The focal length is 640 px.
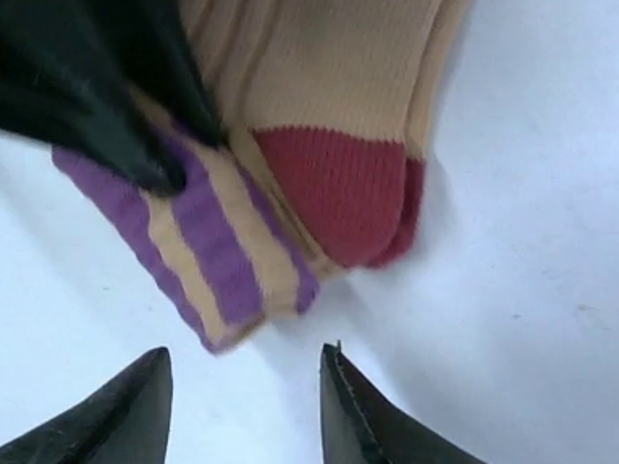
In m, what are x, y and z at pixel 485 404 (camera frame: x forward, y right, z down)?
(0.200, 0.055, 0.054)

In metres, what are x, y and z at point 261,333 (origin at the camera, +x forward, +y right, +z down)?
(0.216, -0.017, 0.035)

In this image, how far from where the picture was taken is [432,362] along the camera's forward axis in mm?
201

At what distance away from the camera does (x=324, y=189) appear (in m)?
0.182

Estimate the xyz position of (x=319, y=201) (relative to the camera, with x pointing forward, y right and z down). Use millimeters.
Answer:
(183, 3, -9)

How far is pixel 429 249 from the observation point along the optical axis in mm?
193

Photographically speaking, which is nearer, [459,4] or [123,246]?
[459,4]

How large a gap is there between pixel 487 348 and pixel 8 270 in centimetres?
18.0

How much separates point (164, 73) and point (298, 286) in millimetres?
65

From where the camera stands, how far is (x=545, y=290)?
186 millimetres

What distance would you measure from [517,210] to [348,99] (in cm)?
5.7

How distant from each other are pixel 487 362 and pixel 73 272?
0.150 meters

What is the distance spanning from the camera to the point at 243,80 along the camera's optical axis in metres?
0.187

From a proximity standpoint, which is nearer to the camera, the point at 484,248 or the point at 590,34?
the point at 590,34

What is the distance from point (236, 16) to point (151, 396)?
112mm

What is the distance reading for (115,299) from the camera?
0.755 ft

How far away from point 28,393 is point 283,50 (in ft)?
0.583

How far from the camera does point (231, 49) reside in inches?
7.35

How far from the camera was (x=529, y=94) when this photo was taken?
0.574 feet

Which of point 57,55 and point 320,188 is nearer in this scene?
point 57,55

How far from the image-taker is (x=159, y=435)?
0.133 meters

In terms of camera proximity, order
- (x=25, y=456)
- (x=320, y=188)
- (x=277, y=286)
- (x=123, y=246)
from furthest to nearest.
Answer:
(x=123, y=246) > (x=320, y=188) > (x=277, y=286) > (x=25, y=456)

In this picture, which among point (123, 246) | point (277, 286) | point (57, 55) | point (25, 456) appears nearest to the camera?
point (25, 456)
